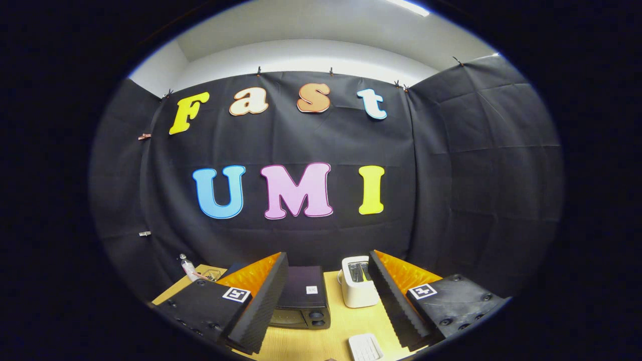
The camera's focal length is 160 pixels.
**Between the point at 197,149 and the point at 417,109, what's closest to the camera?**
the point at 197,149

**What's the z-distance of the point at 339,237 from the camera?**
about 0.858 metres

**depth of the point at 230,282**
about 0.077 metres

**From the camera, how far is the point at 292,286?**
about 0.364 metres

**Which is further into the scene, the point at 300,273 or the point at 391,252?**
the point at 391,252

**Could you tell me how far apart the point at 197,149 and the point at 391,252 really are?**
about 1.380 metres

